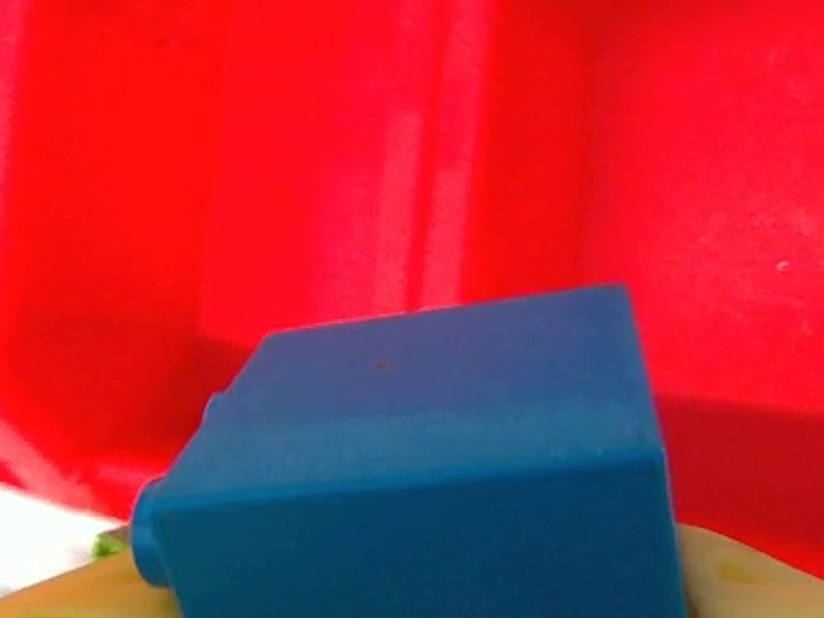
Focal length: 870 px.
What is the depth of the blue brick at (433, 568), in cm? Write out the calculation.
Real size ≈ 3.8 cm
Endpoints: (181, 602), (673, 536)
Apparent size = √((673 − 181)² + (602 − 536)²) = 496 px
Depth = focal length × real size / apparent size = 870 × 3.8 / 496 = 6.7 cm
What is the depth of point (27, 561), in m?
0.302
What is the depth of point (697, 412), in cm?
20.9
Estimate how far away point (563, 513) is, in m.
0.061
